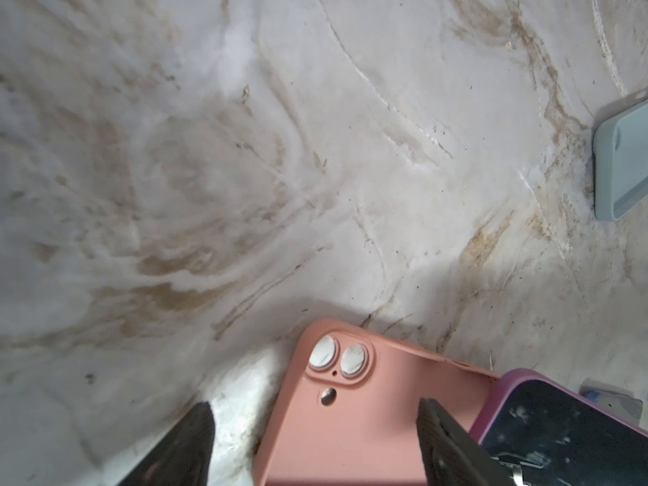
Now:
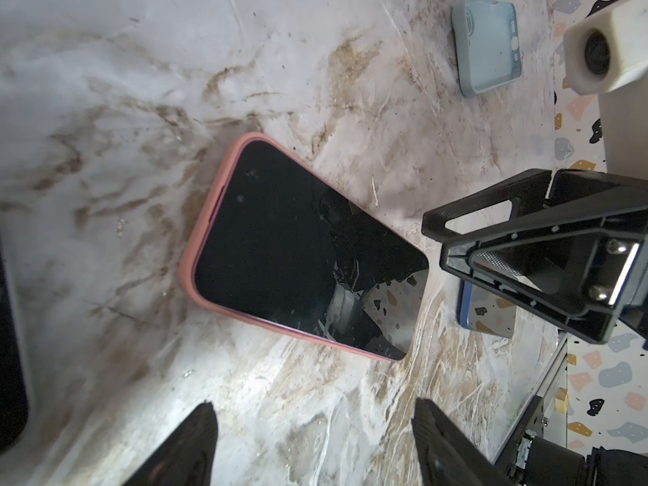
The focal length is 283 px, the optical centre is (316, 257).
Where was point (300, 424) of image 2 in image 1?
out of view
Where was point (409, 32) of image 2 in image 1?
[543, 184]
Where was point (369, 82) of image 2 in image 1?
[496, 259]
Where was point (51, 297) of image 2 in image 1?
out of view
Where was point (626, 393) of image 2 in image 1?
out of view
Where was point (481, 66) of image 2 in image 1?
[623, 178]
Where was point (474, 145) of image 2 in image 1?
[604, 268]
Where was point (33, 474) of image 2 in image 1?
out of view
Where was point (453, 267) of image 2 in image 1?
moved
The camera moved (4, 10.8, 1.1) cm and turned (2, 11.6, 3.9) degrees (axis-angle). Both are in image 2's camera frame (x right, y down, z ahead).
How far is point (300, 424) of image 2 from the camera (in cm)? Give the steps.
In image 1: out of view, so can't triangulate
Estimated depth ≈ 15.7 cm
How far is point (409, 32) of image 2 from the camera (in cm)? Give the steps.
In image 1: (543, 184)
Lens distortion: small, but non-square pixels can throw off triangulation
Estimated depth ≈ 21.0 cm
